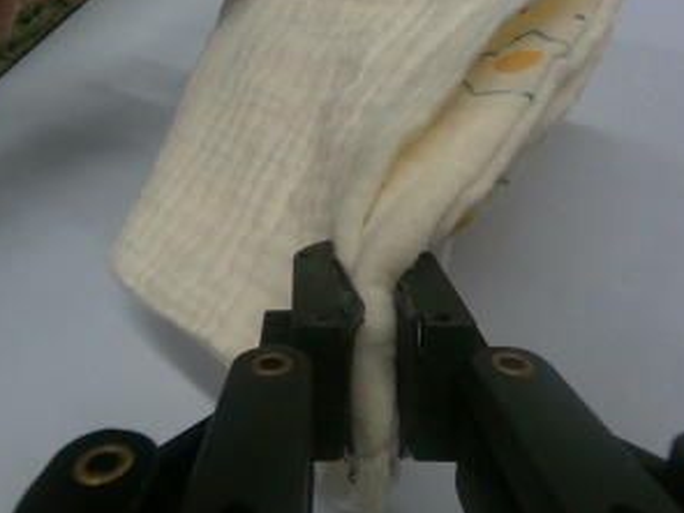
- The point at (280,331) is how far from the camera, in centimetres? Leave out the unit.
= 8.7
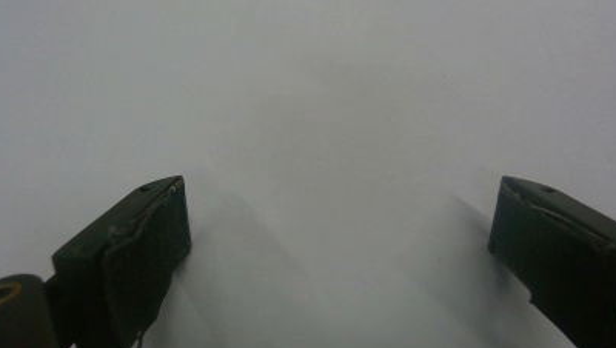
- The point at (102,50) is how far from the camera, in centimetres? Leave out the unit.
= 14.5
